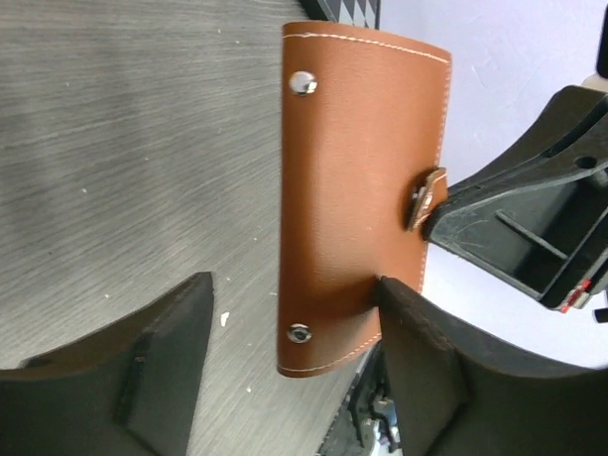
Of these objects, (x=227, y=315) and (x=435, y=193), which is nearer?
(x=435, y=193)

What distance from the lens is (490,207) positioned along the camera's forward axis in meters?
0.179

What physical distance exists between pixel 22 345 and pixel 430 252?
0.740m

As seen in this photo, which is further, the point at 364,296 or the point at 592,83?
the point at 592,83

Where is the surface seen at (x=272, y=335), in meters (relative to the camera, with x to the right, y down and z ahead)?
(-0.026, 0.087, 0.348)

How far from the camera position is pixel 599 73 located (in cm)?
23.1

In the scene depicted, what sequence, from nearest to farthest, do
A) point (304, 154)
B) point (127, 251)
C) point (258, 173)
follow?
point (304, 154) → point (127, 251) → point (258, 173)

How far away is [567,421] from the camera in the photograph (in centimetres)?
4.7

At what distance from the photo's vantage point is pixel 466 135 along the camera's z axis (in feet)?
2.287

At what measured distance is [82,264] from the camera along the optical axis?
201 millimetres

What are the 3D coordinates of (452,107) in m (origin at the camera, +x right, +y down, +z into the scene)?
(0.240, -0.194, 0.690)

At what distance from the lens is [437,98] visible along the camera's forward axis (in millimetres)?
149

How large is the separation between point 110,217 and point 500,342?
0.630 feet

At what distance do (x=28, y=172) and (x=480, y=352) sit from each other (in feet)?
0.615

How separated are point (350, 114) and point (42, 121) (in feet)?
0.471

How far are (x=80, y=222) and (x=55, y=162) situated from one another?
0.030m

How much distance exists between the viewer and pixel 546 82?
2.052ft

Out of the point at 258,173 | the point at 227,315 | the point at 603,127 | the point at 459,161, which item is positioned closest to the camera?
the point at 603,127

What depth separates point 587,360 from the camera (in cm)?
74.2

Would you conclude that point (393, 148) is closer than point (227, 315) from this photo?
Yes

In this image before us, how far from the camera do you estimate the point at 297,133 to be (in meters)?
0.123

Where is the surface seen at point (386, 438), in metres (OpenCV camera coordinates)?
(0.112, 0.286, 0.580)

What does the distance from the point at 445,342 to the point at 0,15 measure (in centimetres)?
20.8
